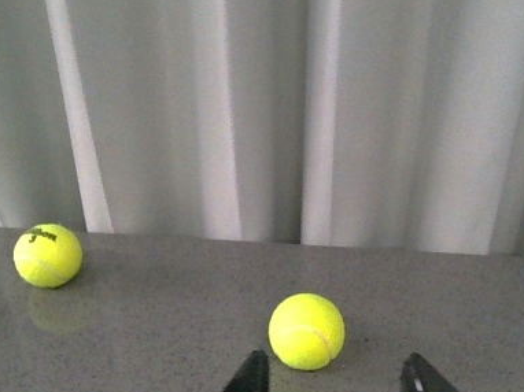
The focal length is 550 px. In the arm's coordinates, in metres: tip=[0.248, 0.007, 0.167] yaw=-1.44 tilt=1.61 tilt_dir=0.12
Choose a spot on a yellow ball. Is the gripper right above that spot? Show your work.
Yellow ball: pixel (307, 329)
Spot straight below the gripper: below the image
Gap right in the image ≈ 0.011 m
Gap up in the image ≈ 0.301 m
Image right, in the arm's axes = (cos(yaw), sin(yaw)) = (cos(-1.44), sin(-1.44)) = (0.130, -0.991)
Image up, in the arm's axes = (-sin(yaw), cos(yaw)) = (0.991, 0.130)
Move = gap right × image right + gap up × image up = 0.011 × (0.130, -0.991) + 0.301 × (0.991, 0.130) = (0.300, 0.028) m
Goal = tip + move = (0.248, 0.007) + (0.300, 0.028) = (0.548, 0.035) m
Length of the move = √(0.300² + 0.028²) = 0.301 m
Lined up (within 0.02 m)? 0.301 ≥ 0.02, so no
